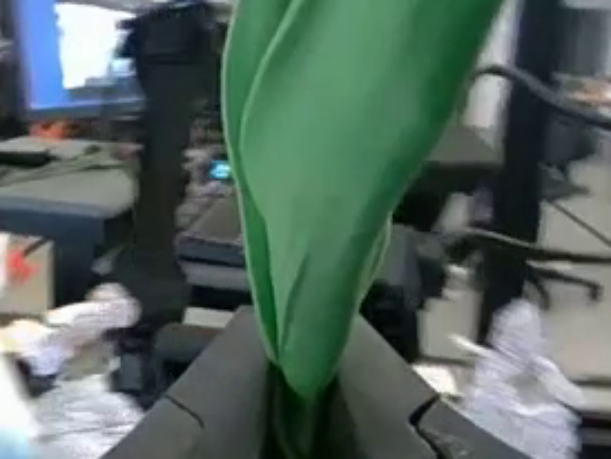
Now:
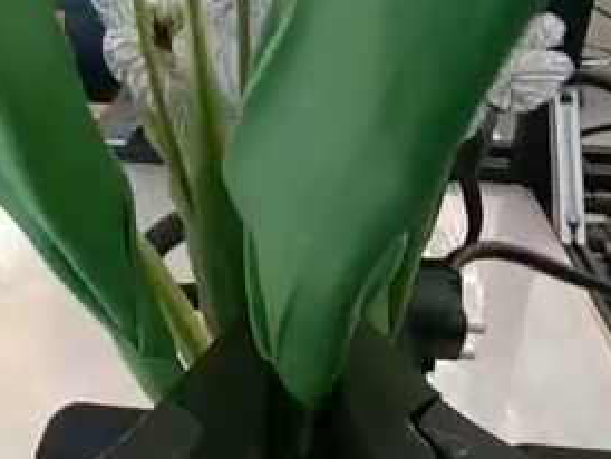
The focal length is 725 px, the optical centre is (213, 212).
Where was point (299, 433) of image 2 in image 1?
on the gripper
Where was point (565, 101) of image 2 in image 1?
hidden
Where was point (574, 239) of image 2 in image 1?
out of view
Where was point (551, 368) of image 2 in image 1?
out of view
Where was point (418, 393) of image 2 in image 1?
on the gripper
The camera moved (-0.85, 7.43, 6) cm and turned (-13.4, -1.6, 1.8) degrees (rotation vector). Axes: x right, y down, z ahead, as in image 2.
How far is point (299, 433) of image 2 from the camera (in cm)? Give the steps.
Match in image 1: it moves with the camera, so can't triangulate
Depth by eye ≈ 8.6 cm
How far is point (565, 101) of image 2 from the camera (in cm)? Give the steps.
Match in image 1: hidden, so can't triangulate
Depth by eye ≈ 63.9 cm
